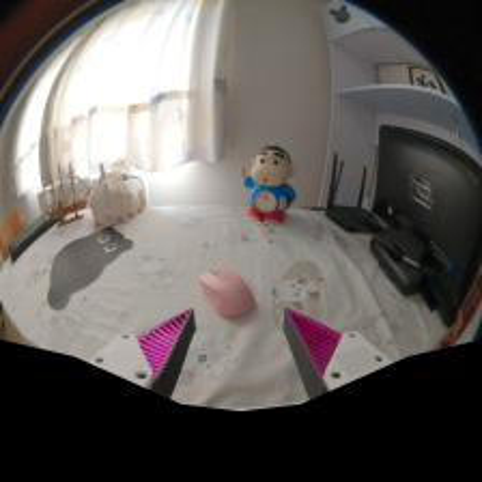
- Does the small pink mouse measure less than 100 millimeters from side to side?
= yes
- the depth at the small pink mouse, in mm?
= 279
